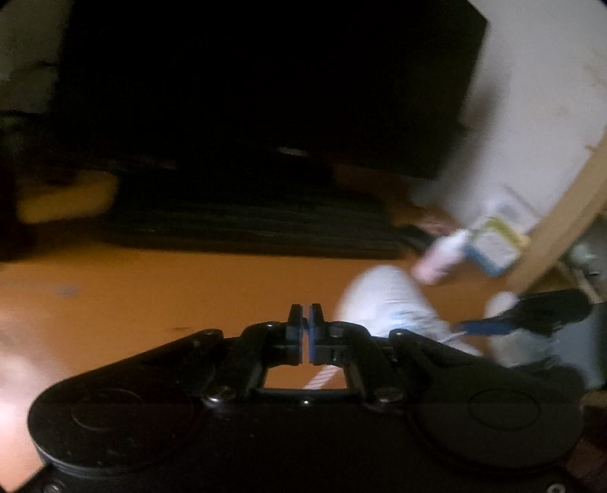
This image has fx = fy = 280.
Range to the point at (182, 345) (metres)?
0.081 metres.
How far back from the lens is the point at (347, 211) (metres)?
0.441 metres.
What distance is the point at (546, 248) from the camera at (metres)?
0.465 metres.
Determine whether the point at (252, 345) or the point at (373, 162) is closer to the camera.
The point at (252, 345).
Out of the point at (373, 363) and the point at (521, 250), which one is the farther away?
The point at (521, 250).
